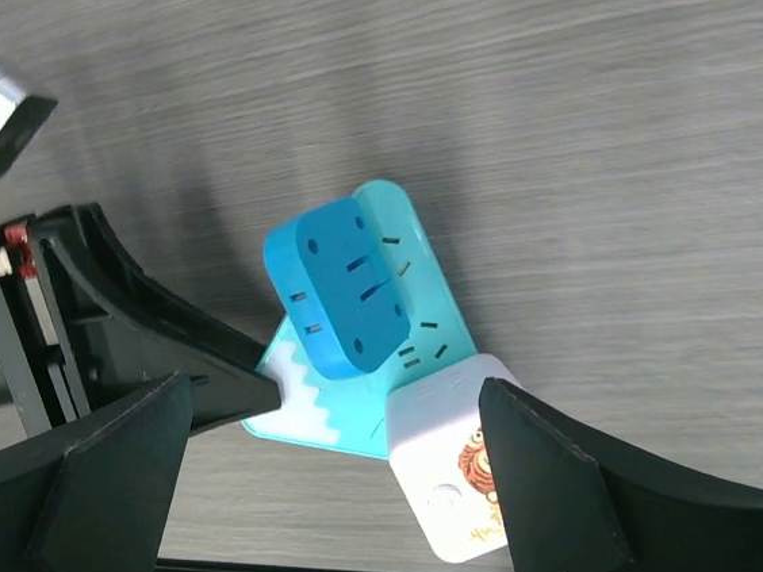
From the tips of the fingers, how far is it to the blue plug at x=349, y=295?
Distance from the claw tips to the blue plug at x=349, y=295 is estimated at 5.8 centimeters.

